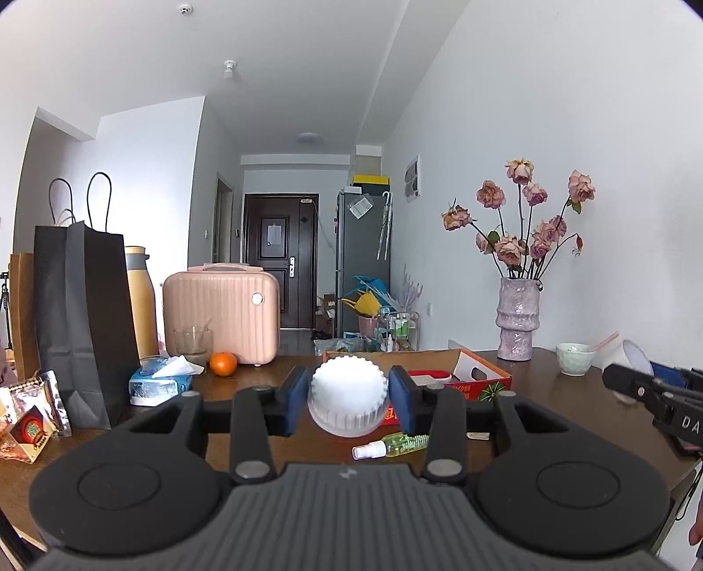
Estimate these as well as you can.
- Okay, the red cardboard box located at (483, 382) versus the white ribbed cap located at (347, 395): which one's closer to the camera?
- the white ribbed cap
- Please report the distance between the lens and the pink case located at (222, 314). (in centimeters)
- approximately 75.9 centimeters
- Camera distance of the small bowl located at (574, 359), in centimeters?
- approximately 66.4 centimeters
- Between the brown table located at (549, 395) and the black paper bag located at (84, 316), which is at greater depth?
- the brown table
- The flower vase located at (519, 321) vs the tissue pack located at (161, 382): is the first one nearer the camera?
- no
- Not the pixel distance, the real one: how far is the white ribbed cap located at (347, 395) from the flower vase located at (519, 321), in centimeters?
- approximately 85.6 centimeters
